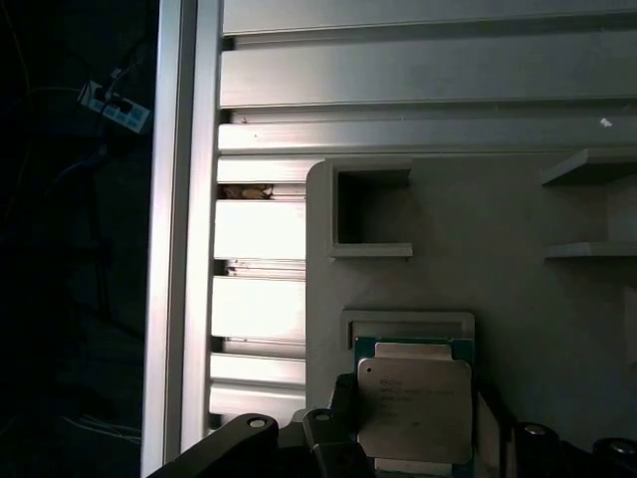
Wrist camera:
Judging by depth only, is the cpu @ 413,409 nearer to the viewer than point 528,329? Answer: yes
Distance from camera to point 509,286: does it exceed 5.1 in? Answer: yes
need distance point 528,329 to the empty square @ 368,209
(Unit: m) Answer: I get 0.086 m.
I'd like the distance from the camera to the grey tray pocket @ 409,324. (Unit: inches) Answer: Approximately 6.8 in.
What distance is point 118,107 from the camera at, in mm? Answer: It's about 1133 mm away.
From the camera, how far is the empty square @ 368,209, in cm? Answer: 18.6 cm, roughly.
